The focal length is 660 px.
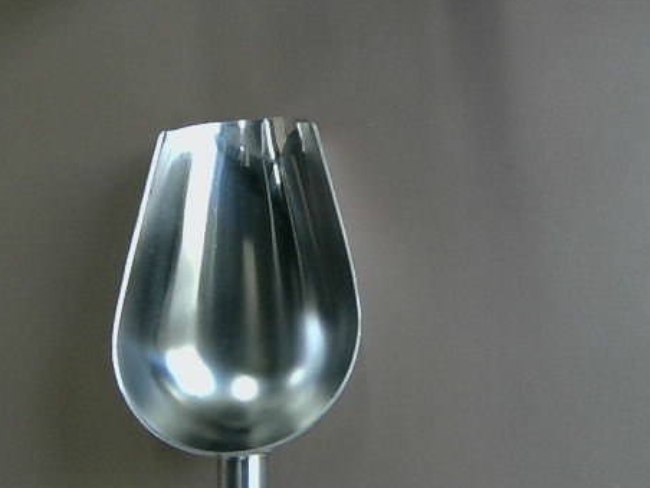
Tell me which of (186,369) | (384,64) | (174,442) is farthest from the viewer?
(384,64)

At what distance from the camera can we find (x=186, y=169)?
0.291 metres

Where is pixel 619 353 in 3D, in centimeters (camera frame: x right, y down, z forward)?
(12.6, 4.7, 28.0)

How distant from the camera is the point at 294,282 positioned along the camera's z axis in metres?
0.280

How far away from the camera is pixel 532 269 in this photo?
0.289 meters

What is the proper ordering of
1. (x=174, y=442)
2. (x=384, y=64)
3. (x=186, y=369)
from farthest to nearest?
(x=384, y=64) → (x=186, y=369) → (x=174, y=442)

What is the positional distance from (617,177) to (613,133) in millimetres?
20

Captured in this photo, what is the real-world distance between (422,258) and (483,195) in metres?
0.040

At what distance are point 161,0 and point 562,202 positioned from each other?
0.692 ft

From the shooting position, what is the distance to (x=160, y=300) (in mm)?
276

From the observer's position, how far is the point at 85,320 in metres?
0.308

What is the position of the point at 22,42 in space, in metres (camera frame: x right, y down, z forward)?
(-0.146, -0.097, 0.328)

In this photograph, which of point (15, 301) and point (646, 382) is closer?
point (646, 382)

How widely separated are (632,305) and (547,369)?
46mm

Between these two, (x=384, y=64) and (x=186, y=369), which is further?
(x=384, y=64)

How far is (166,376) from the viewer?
268 mm

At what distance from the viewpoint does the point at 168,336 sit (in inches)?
10.78

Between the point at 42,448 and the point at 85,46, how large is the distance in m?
0.187

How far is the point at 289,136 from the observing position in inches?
11.54

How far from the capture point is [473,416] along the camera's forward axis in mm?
284

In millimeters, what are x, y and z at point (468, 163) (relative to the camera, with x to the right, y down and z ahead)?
(65, -36, 298)
